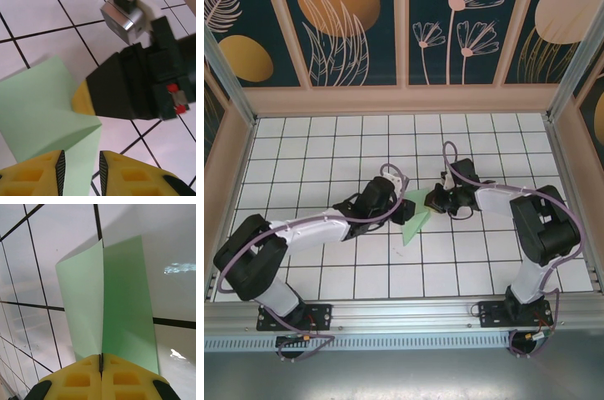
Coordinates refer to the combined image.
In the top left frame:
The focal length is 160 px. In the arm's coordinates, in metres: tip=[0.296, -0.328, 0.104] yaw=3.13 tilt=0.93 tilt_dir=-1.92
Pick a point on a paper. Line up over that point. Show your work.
Paper: pixel (32, 110)
Where the gripper would land: (46, 161)
Gap right in the image ≈ -0.021 m
Gap up in the image ≈ 0.056 m
Image right, in the arm's axes = (cos(yaw), sin(yaw)) = (cos(3.13), sin(3.13)) = (-1.000, 0.012)
Image up, in the arm's axes = (-sin(yaw), cos(yaw)) = (-0.012, -1.000)
Move = gap right × image right + gap up × image up = -0.021 × (-1.000, 0.012) + 0.056 × (-0.012, -1.000) = (0.020, -0.056) m
Target = tip + move = (0.296, -0.328) + (0.020, -0.056) = (0.316, -0.384) m
Length of the move = √(0.020² + (-0.056)²) = 0.059 m
Lined up already (within 0.02 m)? 0.059 ≥ 0.02, so no
